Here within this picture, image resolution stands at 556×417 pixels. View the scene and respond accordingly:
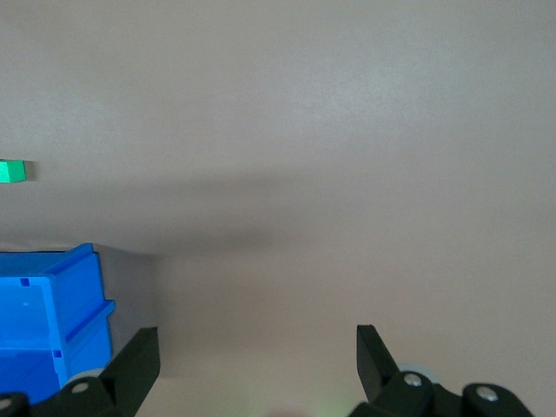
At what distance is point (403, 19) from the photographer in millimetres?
506

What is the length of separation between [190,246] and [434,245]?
0.432m

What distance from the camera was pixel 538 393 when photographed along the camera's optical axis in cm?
63.4

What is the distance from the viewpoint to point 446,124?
0.536 metres

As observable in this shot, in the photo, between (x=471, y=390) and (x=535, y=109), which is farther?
(x=535, y=109)

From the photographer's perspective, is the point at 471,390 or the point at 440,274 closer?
the point at 471,390

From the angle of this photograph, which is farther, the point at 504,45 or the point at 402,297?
the point at 402,297

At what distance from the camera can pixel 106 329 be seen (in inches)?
25.19

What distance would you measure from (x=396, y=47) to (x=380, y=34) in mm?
31

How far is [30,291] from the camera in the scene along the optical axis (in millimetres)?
635

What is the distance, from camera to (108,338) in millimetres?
649

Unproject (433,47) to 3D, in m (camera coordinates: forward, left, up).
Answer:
(0.512, -0.236, 0.250)

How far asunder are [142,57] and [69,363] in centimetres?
49.4

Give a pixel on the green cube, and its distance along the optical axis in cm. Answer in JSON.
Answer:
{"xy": [12, 171], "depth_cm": 56.8}

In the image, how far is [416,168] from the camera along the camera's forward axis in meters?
0.555

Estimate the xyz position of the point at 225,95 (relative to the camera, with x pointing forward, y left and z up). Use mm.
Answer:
(546, 89, 187)

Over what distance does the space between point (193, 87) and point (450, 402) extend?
0.550 m

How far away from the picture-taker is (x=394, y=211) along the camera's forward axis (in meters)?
0.573
